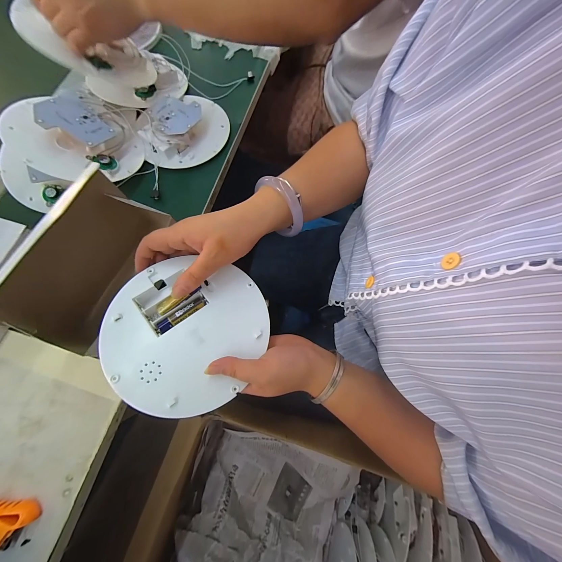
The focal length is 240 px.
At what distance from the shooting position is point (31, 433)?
0.849 ft

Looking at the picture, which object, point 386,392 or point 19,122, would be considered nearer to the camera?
point 386,392

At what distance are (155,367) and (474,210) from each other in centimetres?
28.1

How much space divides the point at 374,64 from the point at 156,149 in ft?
1.529

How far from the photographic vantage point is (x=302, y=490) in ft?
1.439

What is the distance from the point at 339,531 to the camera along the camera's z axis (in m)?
0.466

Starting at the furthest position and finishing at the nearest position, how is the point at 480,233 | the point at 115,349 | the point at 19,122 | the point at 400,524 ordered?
1. the point at 400,524
2. the point at 19,122
3. the point at 115,349
4. the point at 480,233

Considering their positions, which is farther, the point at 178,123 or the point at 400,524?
the point at 400,524

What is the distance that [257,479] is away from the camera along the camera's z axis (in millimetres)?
484

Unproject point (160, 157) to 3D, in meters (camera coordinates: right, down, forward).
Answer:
(-0.182, -0.186, 0.365)

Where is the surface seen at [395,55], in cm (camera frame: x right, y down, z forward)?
(9.9, -19.5, 20.8)

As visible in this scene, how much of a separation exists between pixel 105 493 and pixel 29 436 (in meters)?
0.171

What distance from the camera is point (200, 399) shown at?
212 mm

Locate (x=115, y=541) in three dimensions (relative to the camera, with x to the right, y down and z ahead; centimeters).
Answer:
(-23.1, 36.4, 33.8)

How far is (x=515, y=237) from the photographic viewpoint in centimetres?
14.3

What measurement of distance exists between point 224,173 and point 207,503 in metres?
0.583

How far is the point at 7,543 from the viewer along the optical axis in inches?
8.99

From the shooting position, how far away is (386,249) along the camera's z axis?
0.710 feet

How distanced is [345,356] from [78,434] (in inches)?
13.08

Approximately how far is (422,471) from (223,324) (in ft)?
0.790

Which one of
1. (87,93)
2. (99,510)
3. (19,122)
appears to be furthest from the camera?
(87,93)

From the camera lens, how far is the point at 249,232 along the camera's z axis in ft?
0.774

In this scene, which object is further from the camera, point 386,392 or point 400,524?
point 400,524
